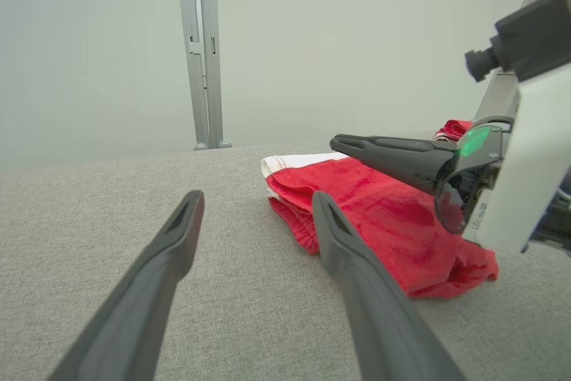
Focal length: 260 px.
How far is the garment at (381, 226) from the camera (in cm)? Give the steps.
Physical size ≈ 20.7 cm
Endpoints: (265, 178), (498, 275)
Size in the image = √((498 - 265)² + (275 - 178)²) = 252 px
Distance = focal length × physical size / size in the image = 260 × 20.7 / 252 = 21.4 cm
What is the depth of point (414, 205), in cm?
21.7
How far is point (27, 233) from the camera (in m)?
0.250
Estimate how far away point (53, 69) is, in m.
0.565
